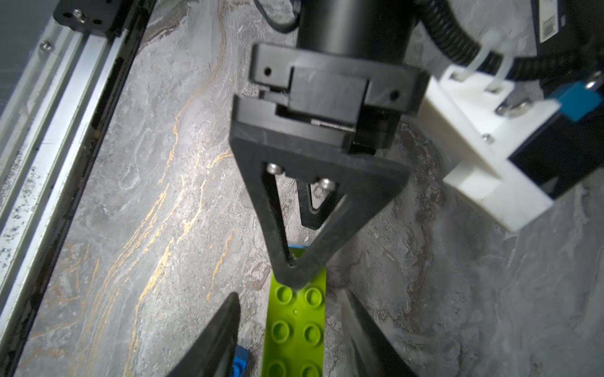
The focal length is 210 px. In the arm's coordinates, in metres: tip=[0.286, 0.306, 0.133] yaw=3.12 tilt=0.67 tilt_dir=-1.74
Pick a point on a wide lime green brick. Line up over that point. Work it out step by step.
Wide lime green brick: pixel (293, 332)
Where the gripper would land: (289, 291)
Offset right in the image: about 0.002 m
Offset up in the image: about -0.018 m
Image right, in the arm's axes = (cos(yaw), sin(yaw)) = (cos(3.12), sin(3.12)) = (-1.000, 0.022)
Image up, in the arm's axes = (-sin(yaw), cos(yaw)) = (-0.022, -1.000)
Move = offset right * image right + offset up * image up = 0.002 * (-1.000, 0.022) + (-0.018) * (-0.022, -1.000) = (-0.002, 0.018) m
Target = tip + move = (0.286, 0.306) + (-0.002, 0.018) = (0.284, 0.324) m
Length of the move = sqrt((-0.002)^2 + 0.018^2) = 0.018 m
Lined up to begin with (within 0.02 m)? 0.018 < 0.02, so yes
